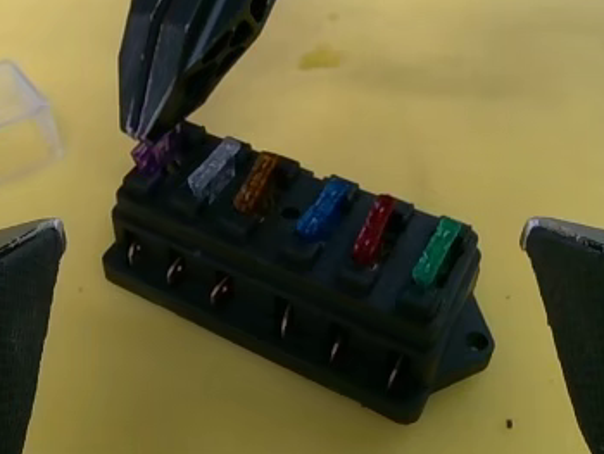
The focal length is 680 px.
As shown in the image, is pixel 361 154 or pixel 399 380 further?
pixel 361 154

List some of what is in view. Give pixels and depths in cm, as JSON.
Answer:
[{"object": "purple fuse", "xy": [149, 157], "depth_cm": 17.5}, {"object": "fuse box", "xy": [292, 277], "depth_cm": 15.7}]

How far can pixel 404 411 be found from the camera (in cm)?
15.9

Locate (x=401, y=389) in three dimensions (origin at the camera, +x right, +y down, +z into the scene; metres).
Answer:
(0.022, 0.037, 0.159)

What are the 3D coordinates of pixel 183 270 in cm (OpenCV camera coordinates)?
(-3.1, 1.1, 17.4)

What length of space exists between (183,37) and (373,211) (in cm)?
6.1

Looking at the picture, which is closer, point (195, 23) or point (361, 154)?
point (195, 23)

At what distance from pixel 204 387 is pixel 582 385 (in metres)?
0.096

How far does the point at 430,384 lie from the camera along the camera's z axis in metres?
0.162

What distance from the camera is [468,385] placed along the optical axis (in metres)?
0.171

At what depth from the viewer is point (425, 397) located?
161mm

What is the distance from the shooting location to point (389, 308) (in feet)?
0.505

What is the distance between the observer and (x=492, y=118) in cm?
24.5

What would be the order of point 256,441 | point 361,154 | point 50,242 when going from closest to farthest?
point 50,242
point 256,441
point 361,154

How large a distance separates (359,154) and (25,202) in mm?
109

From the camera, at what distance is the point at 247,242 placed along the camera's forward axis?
162 mm

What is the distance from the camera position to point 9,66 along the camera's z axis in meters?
0.238
